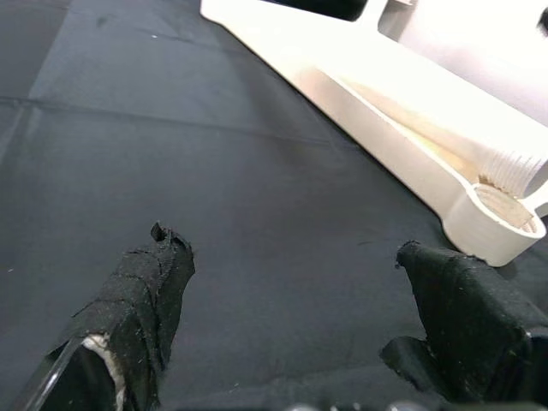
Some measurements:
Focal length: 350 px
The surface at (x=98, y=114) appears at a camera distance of 24.2 cm.
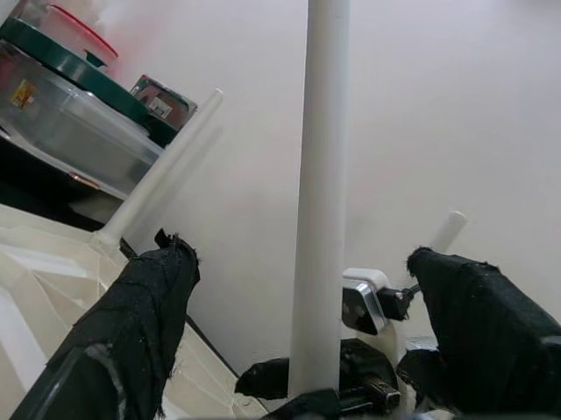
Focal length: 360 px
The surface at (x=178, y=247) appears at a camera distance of 9.5 cm.
